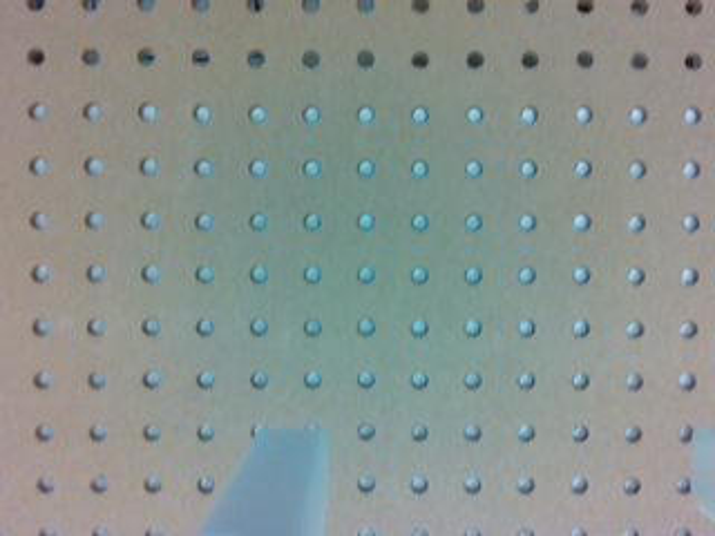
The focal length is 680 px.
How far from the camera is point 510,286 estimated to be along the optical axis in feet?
1.065

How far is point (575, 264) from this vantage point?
0.324 m

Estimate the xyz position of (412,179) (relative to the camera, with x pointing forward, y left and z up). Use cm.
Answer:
(32.2, -2.5, 4.1)

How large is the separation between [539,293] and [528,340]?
0.023m

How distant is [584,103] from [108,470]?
0.926 feet

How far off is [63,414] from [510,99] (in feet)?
0.842

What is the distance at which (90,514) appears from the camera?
0.329m

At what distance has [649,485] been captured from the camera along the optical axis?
33.0 centimetres

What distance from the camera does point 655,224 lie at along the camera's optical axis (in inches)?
12.75

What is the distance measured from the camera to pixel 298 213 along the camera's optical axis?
0.322 m

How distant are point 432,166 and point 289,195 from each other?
6.9cm

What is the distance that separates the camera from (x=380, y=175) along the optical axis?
0.322 m

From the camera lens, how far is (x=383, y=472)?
1.077 ft

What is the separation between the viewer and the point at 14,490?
1.078 ft

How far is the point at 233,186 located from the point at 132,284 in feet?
0.217

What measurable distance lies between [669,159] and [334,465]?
21.3 cm

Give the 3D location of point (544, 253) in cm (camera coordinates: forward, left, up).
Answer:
(32.4, -8.7, 0.6)

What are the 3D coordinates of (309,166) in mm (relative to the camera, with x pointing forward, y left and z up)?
(323, 23, 47)
